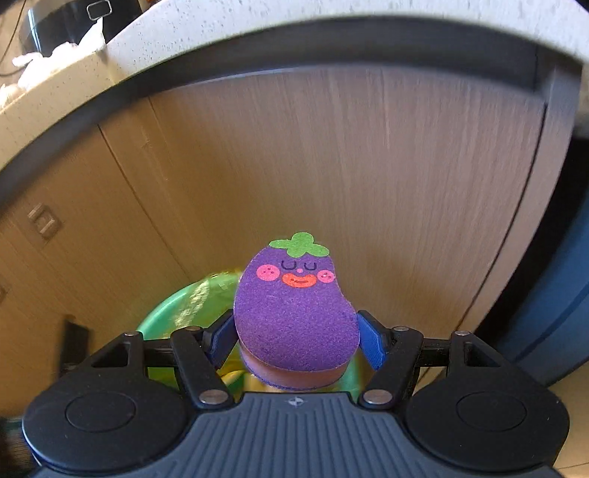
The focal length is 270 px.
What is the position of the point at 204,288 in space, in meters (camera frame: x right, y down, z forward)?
(-0.130, 0.071, 0.383)

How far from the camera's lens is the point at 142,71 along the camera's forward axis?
0.679 feet

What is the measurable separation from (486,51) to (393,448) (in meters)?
0.161

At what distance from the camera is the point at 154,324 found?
1.209 feet

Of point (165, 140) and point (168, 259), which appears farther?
point (168, 259)

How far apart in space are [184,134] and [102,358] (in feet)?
0.809

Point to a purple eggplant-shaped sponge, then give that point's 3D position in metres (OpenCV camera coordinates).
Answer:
(296, 314), at (0.001, 0.031, 0.110)

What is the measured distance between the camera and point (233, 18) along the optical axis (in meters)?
0.129

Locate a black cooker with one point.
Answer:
(61, 23)

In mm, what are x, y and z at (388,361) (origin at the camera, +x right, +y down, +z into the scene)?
(27, 35, 71)

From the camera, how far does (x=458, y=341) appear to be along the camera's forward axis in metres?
0.075

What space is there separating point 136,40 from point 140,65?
2.6cm

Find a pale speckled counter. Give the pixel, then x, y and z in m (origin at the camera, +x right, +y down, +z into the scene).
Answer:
(255, 19), at (-0.023, -0.131, 0.126)

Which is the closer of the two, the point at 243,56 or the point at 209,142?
the point at 243,56

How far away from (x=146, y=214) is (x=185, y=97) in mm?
191

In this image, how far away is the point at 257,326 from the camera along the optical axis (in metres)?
0.108

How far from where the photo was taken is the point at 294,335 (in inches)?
4.13

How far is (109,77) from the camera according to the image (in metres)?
0.221

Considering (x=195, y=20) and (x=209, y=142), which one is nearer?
(x=195, y=20)

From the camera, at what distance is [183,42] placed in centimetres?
15.5
